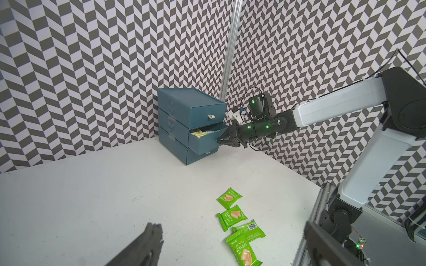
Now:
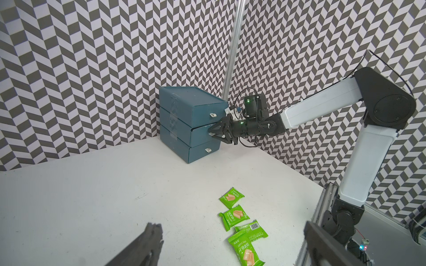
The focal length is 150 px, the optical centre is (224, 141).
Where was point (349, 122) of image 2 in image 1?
[345, 122]
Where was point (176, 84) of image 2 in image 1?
[174, 85]
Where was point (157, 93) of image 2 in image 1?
[155, 94]
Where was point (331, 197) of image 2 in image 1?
[328, 196]
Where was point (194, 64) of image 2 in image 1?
[191, 65]
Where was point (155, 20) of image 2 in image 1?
[152, 21]
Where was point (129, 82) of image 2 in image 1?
[126, 83]
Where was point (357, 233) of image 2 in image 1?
[354, 232]
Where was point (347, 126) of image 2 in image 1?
[343, 125]
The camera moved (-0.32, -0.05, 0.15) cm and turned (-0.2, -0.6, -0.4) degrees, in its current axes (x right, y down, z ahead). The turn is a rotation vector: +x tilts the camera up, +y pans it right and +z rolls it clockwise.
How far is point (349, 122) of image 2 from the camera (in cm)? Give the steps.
Match in image 1: (345, 122)
Lens distortion: small
Corrected for the turn = (345, 122) rotated by (0.2, 0.6, 0.4) degrees = (348, 122)
Disparity in x = 348 − 349 = -1 px, too small to triangulate
Depth ≈ 61.0 cm
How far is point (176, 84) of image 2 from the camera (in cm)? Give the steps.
Match in image 1: (174, 85)
Lens distortion: small
Corrected for the turn = (174, 85) rotated by (0.2, 0.6, 0.4) degrees = (176, 84)
Disparity in x = 176 − 176 = 0 px, too small to triangulate
Depth ≈ 69.5 cm
